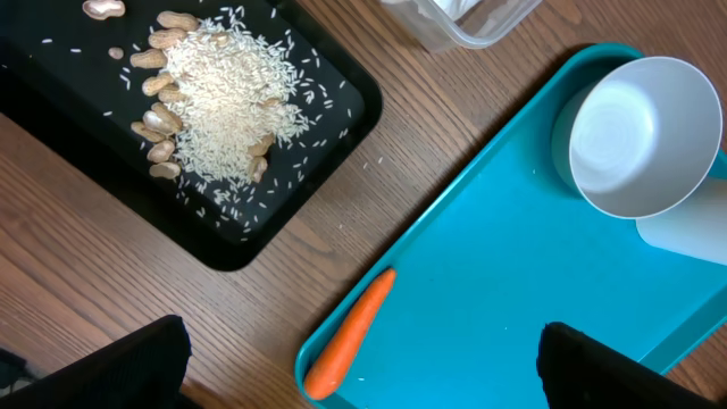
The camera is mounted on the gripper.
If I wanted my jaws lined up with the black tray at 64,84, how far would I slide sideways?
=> Something like 227 millimetres left.
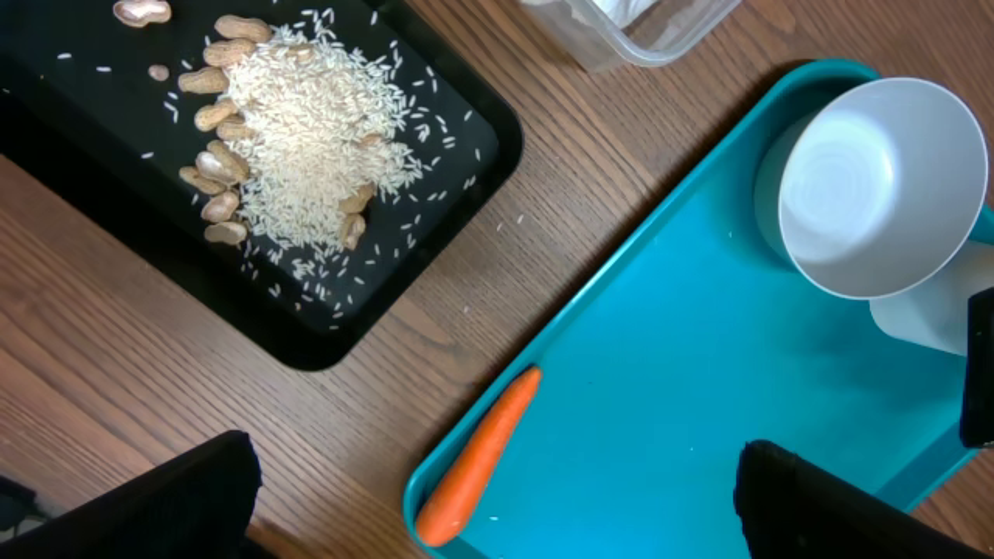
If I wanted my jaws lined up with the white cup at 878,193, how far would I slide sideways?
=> Something like 241 millimetres right.
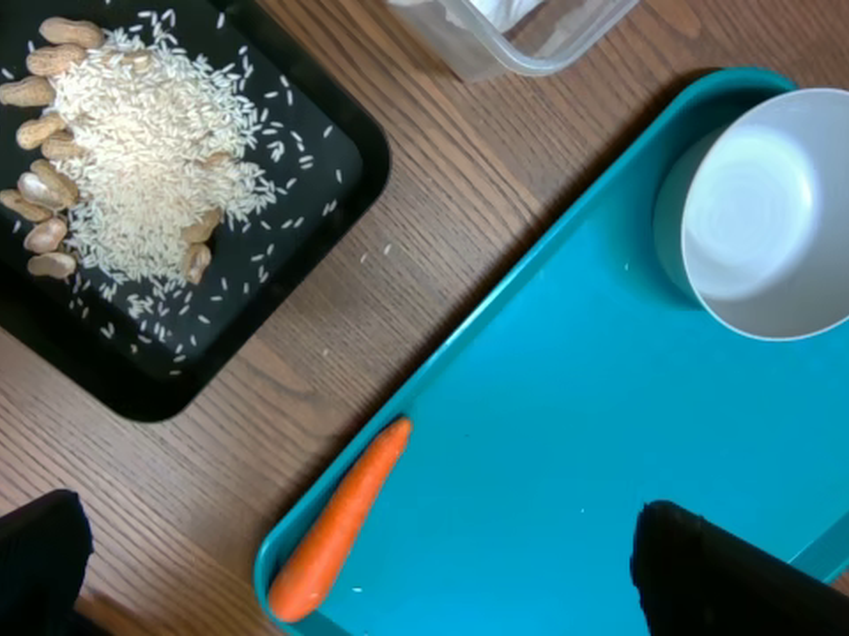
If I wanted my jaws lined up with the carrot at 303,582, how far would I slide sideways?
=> Something like 33 millimetres left.
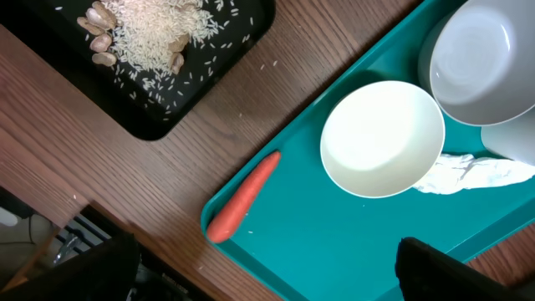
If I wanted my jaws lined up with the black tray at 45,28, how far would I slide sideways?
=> Something like 220 millimetres left.
